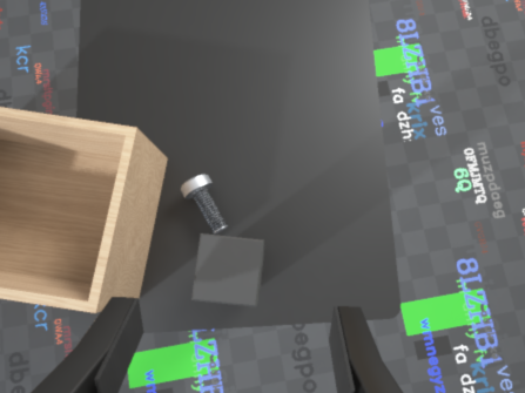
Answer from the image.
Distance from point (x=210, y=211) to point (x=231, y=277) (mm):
109 millimetres
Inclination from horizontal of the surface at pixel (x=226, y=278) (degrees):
0°
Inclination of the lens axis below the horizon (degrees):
80°
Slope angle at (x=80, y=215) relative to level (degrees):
0°
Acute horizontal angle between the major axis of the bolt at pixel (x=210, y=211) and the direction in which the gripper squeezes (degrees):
58°
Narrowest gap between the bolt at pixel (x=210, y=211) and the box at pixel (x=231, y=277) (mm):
9 millimetres
